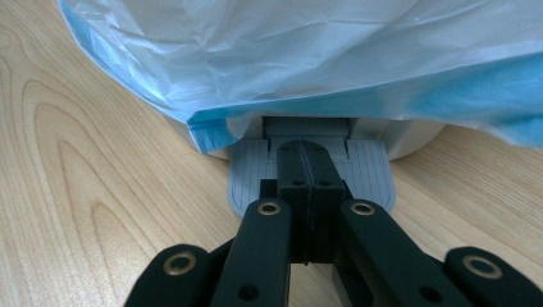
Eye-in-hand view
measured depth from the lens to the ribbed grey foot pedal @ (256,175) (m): 0.103
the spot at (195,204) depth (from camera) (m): 0.126
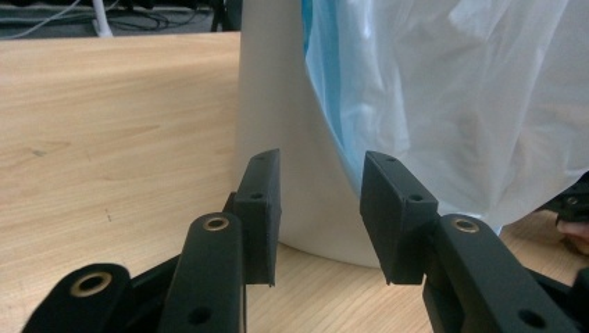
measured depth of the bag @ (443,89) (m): 0.111
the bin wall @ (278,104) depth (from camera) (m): 0.154
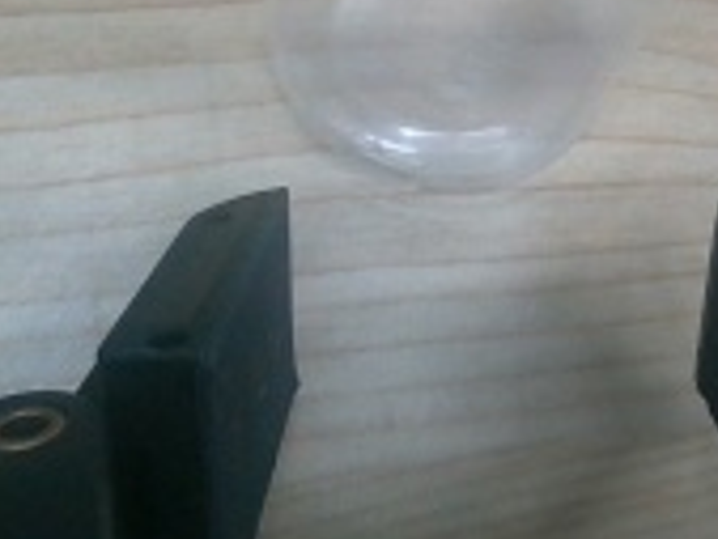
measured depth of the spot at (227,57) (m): 0.133
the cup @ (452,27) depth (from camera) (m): 0.138
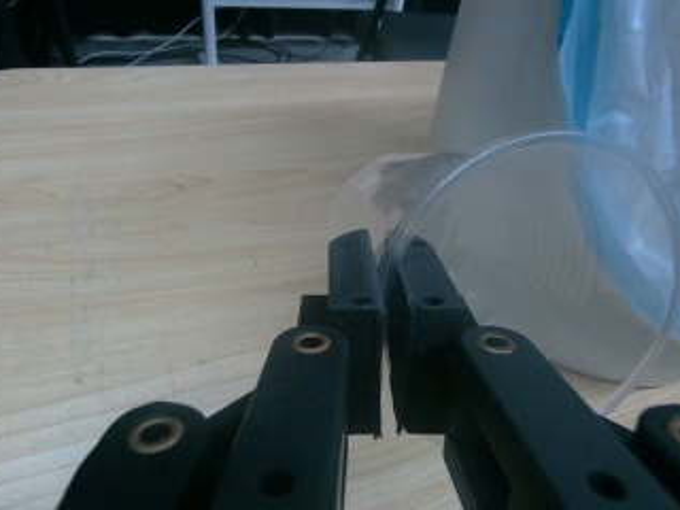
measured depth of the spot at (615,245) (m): 0.164
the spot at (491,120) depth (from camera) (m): 0.189
